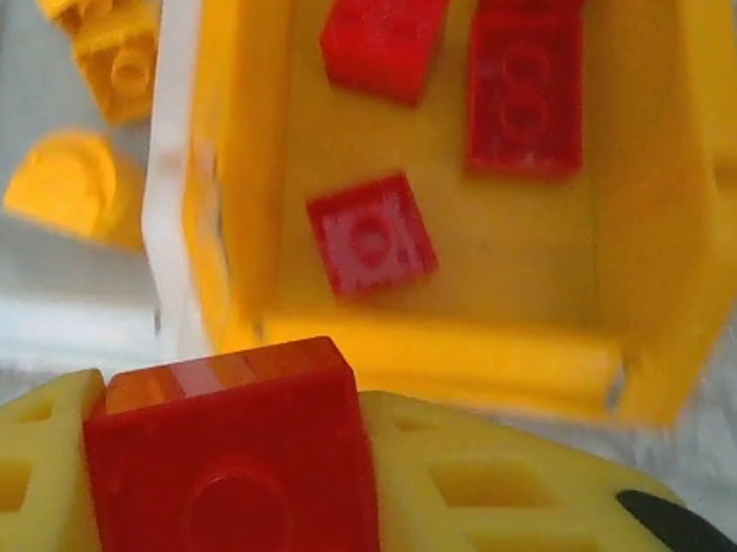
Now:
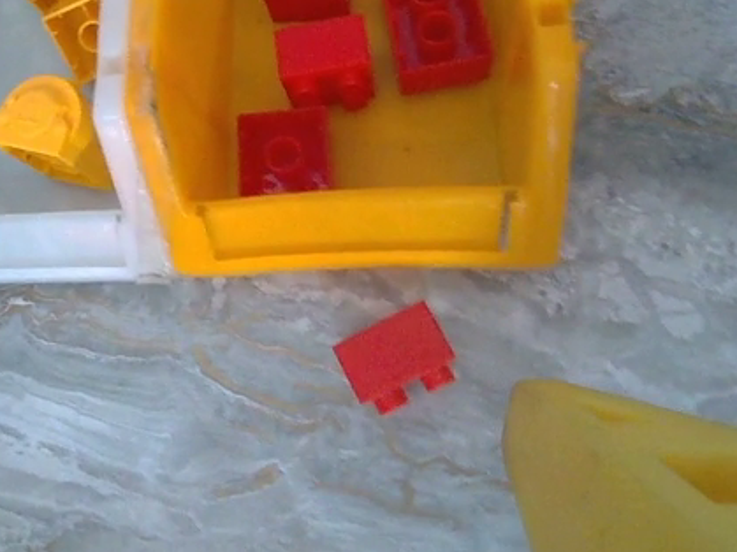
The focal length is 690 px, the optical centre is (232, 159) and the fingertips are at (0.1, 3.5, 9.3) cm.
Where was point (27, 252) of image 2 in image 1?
[46, 337]
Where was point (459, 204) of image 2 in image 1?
[568, 353]
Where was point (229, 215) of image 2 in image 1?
[290, 328]
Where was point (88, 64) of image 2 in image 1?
[122, 108]
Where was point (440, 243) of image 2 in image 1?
[535, 387]
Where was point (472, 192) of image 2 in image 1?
[585, 342]
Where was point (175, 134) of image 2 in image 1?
[235, 244]
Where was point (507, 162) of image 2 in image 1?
[605, 290]
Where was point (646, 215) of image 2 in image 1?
out of view
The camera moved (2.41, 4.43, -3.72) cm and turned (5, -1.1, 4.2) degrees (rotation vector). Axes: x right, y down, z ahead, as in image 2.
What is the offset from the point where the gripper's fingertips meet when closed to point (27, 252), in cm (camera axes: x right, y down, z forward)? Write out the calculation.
Match in image 1: (46, 337)
Lens distortion: small
Corrected for the turn = (46, 337) rotated by (-5, 1.1, -4.2) degrees = (71, 415)
Shift in y = 415 − 252 = 163 px
Pixels from centre = 415 − 159 = 256 px
Depth = (focal length × move down − pixels from centre × move ahead) ÷ shift = (690 × 4.43 − 256 × (-3.72)) ÷ 163 = (3056.7 − (-952.32)) ÷ 163 = 4009.02 ÷ 163 = 24.6 cm
Right of the camera = (x − centre x) × depth ÷ focal length = (27 − 232) × 24.6 ÷ 690 = -7.3 cm
Down from the camera = (y − centre y) × depth ÷ focal length = (252 − 159) × 24.6 ÷ 690 = 3.3 cm
Offset = (right, down, depth) − fingertips = (-7.3, 3.3, 24.6) − (0.1, 3.5, 9.3) = (-7.4, -0.2, 15.3) cm
Would closing now pinch that exact spot? no
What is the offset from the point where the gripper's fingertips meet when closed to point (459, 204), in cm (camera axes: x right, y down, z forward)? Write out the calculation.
Match in image 1: (568, 353)
Lens distortion: small
Corrected for the turn = (568, 353) rotated by (-5, 1.1, -4.2) degrees = (610, 395)
Shift in y = 395 − 204 = 191 px
Pixels from centre = 395 − 159 = 236 px
Depth = (focal length × move down − pixels from centre × move ahead) ÷ shift = (690 × 4.43 − 236 × (-3.72)) ÷ 191 = (3056.7 − (-877.92)) ÷ 191 = 3934.62 ÷ 191 = 20.6 cm
Right of the camera = (x − centre x) × depth ÷ focal length = (459 − 232) × 20.6 ÷ 690 = 6.8 cm
Down from the camera = (y − centre y) × depth ÷ focal length = (204 − 159) × 20.6 ÷ 690 = 1.3 cm
Offset = (right, down, depth) − fingertips = (6.8, 1.3, 20.6) − (0.1, 3.5, 9.3) = (6.7, -2.2, 11.3) cm
Would closing now pinch that exact spot? no
